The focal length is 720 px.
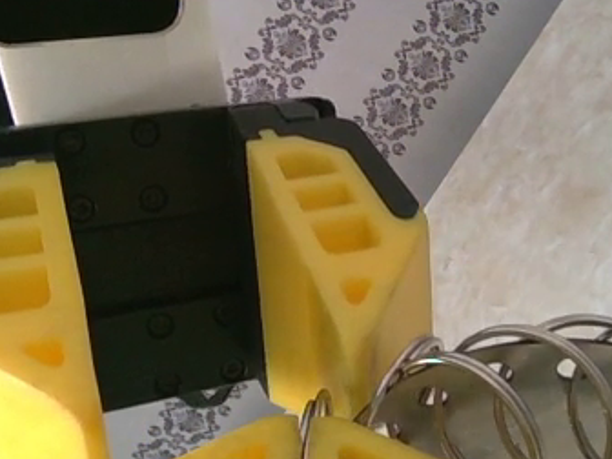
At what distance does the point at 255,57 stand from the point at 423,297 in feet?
2.097

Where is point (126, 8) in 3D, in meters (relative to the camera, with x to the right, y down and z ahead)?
(-0.039, -0.048, 0.152)

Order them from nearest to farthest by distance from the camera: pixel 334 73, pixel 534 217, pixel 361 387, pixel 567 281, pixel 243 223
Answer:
pixel 361 387 → pixel 243 223 → pixel 567 281 → pixel 534 217 → pixel 334 73

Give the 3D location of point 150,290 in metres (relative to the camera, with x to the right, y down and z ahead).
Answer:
(-0.036, 0.014, 0.168)

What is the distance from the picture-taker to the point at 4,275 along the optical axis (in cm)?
11.0

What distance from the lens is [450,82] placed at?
77.0 cm

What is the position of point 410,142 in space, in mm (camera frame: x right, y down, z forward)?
(114, -95, 782)

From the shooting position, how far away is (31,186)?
130 mm

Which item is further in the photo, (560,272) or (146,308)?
(560,272)

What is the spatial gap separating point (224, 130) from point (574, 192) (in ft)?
1.423

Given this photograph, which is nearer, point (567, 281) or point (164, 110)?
point (164, 110)

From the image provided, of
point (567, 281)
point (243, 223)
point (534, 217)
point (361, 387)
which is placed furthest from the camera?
point (534, 217)

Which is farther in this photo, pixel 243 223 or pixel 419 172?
pixel 419 172

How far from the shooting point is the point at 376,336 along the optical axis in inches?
4.20

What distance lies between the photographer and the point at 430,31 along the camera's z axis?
0.751 meters

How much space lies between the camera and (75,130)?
0.154 meters

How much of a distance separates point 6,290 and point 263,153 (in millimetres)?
57

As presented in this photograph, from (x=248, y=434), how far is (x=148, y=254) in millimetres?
88

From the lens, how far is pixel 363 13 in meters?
0.734

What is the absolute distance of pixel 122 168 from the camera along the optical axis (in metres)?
0.158

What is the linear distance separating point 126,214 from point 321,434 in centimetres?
9.1

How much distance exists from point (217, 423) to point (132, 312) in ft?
2.306

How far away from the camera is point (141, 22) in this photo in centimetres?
15.5
